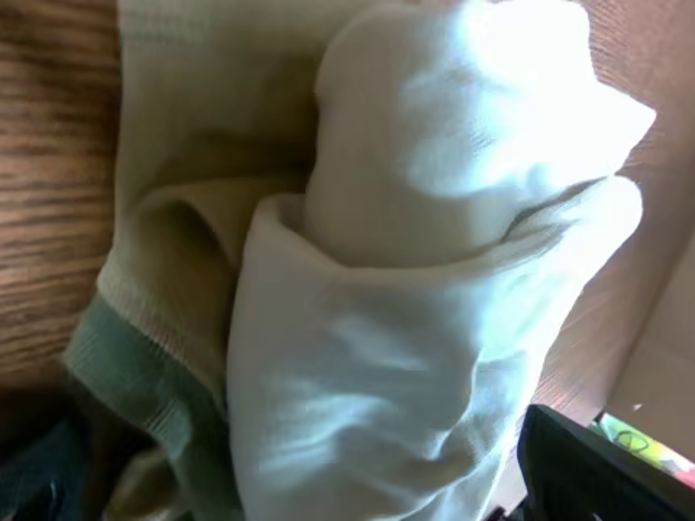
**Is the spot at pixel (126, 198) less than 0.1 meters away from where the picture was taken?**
yes

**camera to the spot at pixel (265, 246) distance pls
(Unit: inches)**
roughly 3.1 inches

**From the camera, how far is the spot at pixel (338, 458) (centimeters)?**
roughly 9.2 centimeters

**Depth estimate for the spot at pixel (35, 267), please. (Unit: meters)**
roughly 0.076 meters

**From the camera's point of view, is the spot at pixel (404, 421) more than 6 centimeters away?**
yes

